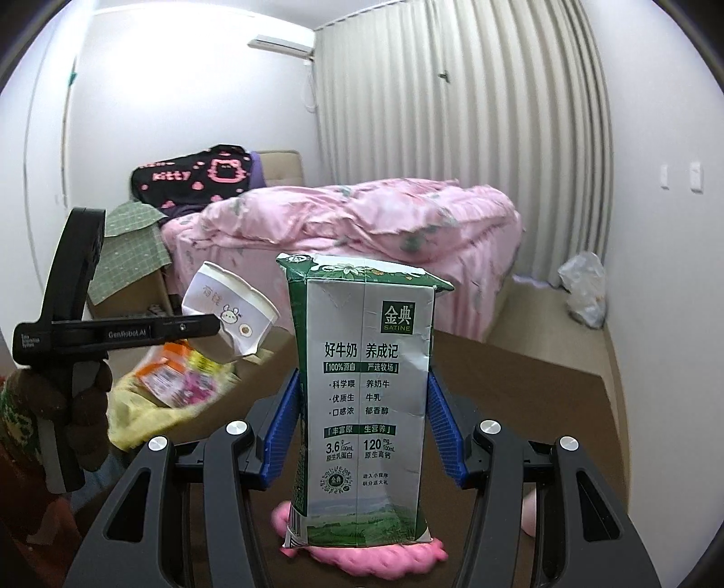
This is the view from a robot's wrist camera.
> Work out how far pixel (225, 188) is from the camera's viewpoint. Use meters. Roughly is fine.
Approx. 1.8 metres
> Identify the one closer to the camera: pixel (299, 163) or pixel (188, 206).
Pixel (188, 206)
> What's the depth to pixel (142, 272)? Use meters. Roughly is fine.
Approx. 1.3 metres
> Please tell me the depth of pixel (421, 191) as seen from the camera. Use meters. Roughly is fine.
Approx. 1.3 metres
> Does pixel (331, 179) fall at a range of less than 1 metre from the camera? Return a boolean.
False
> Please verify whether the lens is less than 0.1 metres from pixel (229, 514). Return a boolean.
True
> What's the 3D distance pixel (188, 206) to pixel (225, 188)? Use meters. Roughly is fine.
Approx. 0.3 metres
